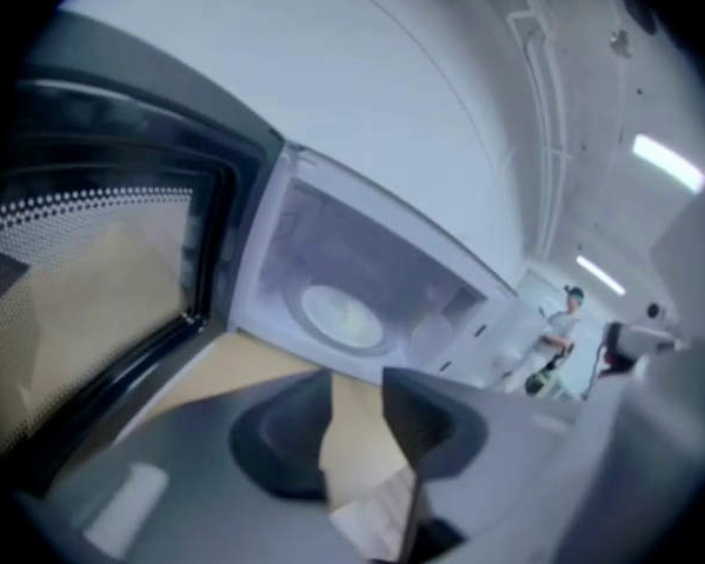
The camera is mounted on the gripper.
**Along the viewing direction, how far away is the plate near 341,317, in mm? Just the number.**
285

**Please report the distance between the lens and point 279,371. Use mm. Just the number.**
214

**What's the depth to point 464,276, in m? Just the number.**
0.188

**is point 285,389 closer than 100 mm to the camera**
yes

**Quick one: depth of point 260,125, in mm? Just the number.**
90

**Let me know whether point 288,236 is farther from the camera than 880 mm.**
no

